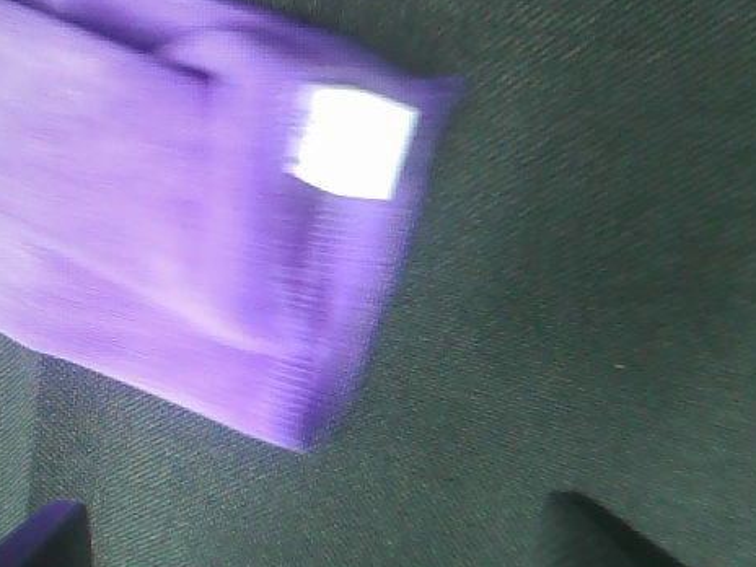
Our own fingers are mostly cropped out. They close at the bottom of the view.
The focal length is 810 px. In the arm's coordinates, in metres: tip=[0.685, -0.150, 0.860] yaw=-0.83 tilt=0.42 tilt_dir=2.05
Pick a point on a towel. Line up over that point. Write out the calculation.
Towel: pixel (114, 197)
Spot straight below the gripper: (464, 366)
Gap right in the image ~ -0.099 m
Gap up in the image ~ 0.042 m
Image right, in the arm's axes = (cos(yaw), sin(yaw)) = (cos(-0.83), sin(-0.83)) = (0.675, -0.738)
Image up, in the arm's axes = (-sin(yaw), cos(yaw)) = (0.738, 0.675)
Move = gap right * image right + gap up * image up = -0.099 * (0.675, -0.738) + 0.042 * (0.738, 0.675) = (-0.036, 0.101) m
Goal = tip + move = (0.685, -0.150) + (-0.036, 0.101) = (0.649, -0.049) m
Length of the move = sqrt((-0.036)**2 + 0.101**2) = 0.107 m
Lined up before the move (within 0.02 m)? 0.107 >= 0.02, so no
